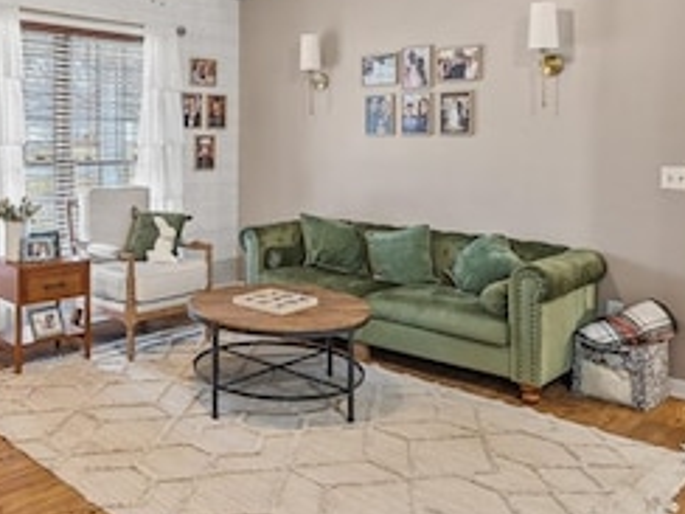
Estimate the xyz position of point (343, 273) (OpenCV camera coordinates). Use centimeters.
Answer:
(-3, 9, 512)

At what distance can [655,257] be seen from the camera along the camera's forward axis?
14.4 ft

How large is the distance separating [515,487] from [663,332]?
150 centimetres

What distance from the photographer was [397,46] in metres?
5.15

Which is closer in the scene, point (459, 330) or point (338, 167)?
point (459, 330)

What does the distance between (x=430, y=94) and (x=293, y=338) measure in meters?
2.10

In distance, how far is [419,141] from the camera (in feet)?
16.8

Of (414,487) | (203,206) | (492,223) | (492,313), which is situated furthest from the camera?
(203,206)

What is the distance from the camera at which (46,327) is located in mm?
4346

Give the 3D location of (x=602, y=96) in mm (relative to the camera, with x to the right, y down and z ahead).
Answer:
(1347, -893, 4419)

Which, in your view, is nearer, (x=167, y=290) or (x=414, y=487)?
(x=414, y=487)

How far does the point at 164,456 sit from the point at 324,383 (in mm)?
1122

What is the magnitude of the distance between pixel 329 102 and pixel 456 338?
2109mm

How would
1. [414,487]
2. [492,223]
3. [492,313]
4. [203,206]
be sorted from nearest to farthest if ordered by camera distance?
[414,487]
[492,313]
[492,223]
[203,206]

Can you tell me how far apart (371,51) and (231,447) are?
304 centimetres

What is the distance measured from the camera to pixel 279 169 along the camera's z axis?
593cm

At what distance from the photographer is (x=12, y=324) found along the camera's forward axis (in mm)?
4442

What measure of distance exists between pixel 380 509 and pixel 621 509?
2.74 feet

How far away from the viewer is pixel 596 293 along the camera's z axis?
454cm

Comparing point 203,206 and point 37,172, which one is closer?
point 37,172

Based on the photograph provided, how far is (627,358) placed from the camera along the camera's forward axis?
4128mm

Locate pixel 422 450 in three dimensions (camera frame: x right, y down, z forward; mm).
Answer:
(283, 771, 3412)

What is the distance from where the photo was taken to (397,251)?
16.1 ft
